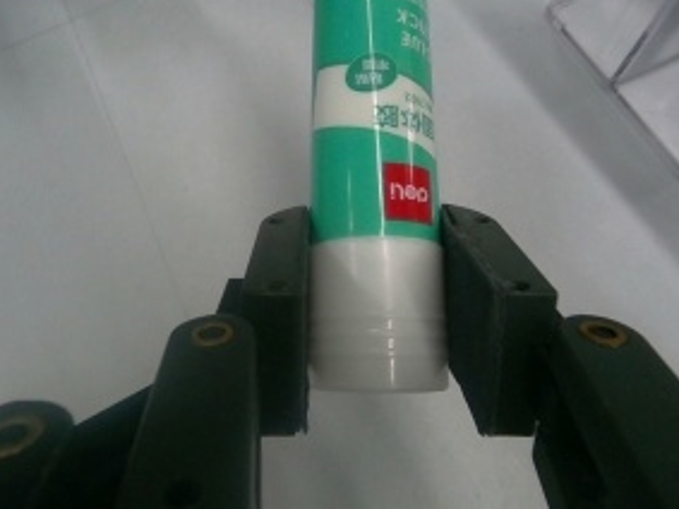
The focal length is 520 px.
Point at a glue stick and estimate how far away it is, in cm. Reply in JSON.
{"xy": [375, 250], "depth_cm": 7.6}
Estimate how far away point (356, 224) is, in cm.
7.8
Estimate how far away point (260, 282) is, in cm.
7.0
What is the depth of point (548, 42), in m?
0.198
